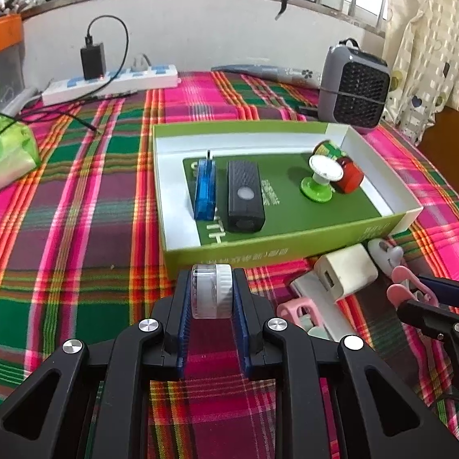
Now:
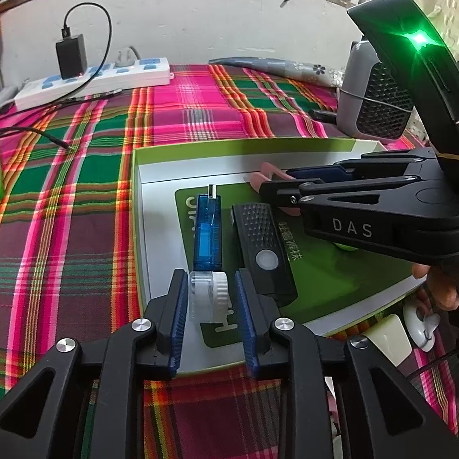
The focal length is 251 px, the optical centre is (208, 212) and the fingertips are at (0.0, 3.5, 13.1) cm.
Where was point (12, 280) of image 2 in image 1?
[49, 220]
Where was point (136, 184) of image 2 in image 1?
[153, 153]
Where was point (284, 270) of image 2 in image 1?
[258, 202]
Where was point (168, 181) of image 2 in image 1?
[178, 152]
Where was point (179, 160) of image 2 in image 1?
[187, 136]
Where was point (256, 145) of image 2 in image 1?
[245, 125]
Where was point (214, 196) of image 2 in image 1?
[211, 158]
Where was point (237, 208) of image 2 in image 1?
[230, 163]
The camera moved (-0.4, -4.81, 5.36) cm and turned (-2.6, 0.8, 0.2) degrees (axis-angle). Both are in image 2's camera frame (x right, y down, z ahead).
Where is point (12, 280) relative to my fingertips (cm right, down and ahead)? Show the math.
Match in image 1: (49, 220)
Lens distortion: too large to triangulate
Depth ~ 12.9 cm
Right of the camera ~ -13.5 cm
Down from the camera ~ 4.7 cm
Offset = (right, down, depth) - fingertips = (-13.5, 4.7, 12.9) - (0.0, 3.5, 13.1) = (-13.5, 1.2, -0.2) cm
Between the fingers? no
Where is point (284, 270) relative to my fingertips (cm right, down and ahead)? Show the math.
Match in image 1: (258, 202)
Lens distortion: small
Without the rotation = (258, 202) rotated by (2.6, -0.8, -0.2) degrees = (254, 190)
Disparity in y = 190 - 270 = -80 px
Pixels from centre = 190 - 212 = -22 px
Depth = (focal length * move down - pixels from centre * move ahead) / disparity = (251 * (-4.81) - (-22) * 5.36) / (-80) = (-1207.31 - (-117.92)) / (-80) = -1089.39 / (-80) = 13.6 cm
Right of the camera ~ 4.3 cm
Down from the camera ~ 3.3 cm
Offset = (right, down, depth) - fingertips = (4.3, 3.3, 13.6) - (0.0, 3.5, 13.1) = (4.3, -0.2, 0.5) cm
Between the fingers? maybe
